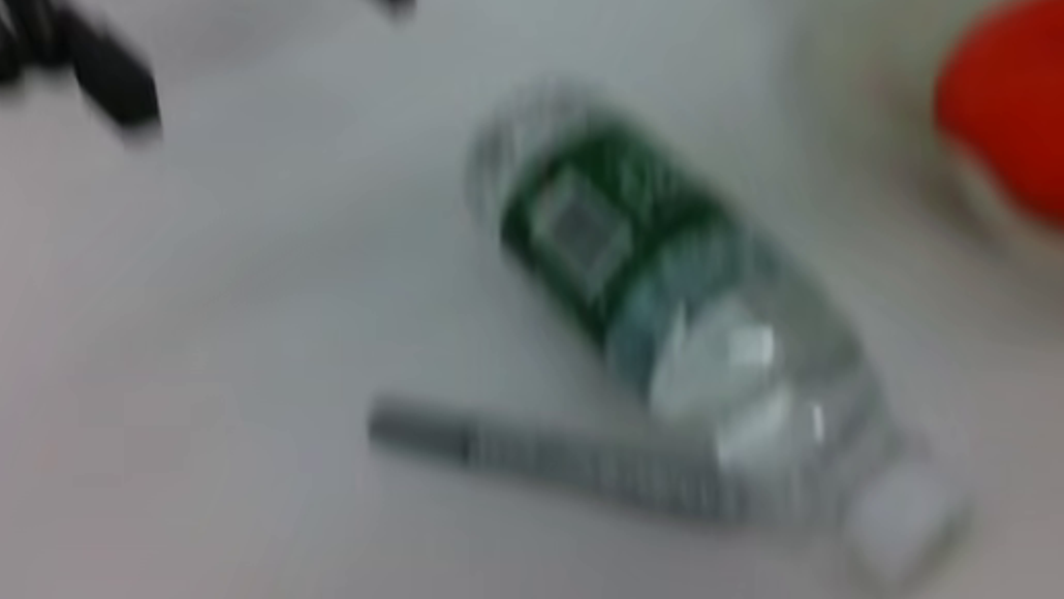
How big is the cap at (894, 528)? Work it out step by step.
Real size ≈ 3.0 cm
Edge pixels: (859, 563), (946, 477)
Apparent size = √((946 − 859)² + (563 − 477)²) = 122 px
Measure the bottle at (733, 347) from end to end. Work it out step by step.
Real size ≈ 17.8 cm
Edge pixels: (491, 120), (944, 545)
Apparent size = √((944 − 491)² + (545 − 120)²) = 621 px
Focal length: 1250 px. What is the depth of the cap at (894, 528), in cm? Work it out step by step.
Depth = focal length × real size / apparent size = 1250 × 3.0 / 122 = 30.7 cm
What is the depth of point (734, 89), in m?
0.45
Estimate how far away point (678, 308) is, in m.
0.33
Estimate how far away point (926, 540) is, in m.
0.30
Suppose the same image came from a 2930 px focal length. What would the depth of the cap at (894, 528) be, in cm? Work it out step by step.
Depth = focal length × real size / apparent size = 2930 × 3.0 / 122 = 72.0 cm
